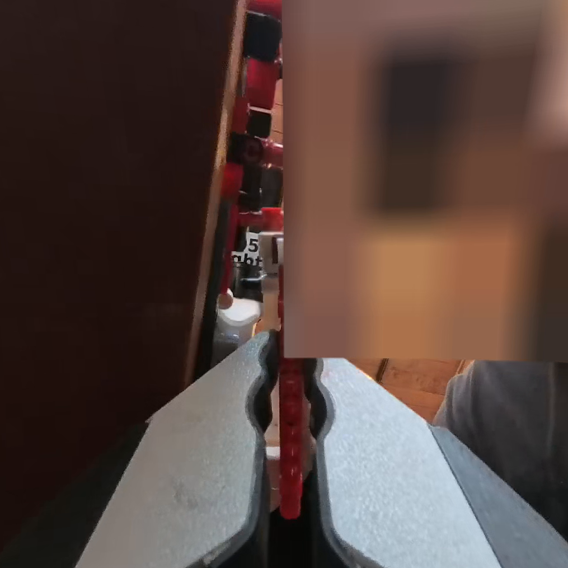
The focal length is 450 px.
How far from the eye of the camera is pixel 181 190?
94 mm

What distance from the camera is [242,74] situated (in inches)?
4.80

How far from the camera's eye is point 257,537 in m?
0.068

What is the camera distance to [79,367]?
10.3cm

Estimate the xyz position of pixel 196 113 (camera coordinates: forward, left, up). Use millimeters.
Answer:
(90, 16, 29)

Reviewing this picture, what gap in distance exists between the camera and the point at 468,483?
0.246 ft

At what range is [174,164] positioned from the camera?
0.303 feet

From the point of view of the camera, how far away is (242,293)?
0.900 feet

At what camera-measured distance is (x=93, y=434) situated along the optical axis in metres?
0.110

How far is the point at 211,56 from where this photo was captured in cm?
8.8

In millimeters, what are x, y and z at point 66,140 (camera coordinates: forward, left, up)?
(89, 39, 24)
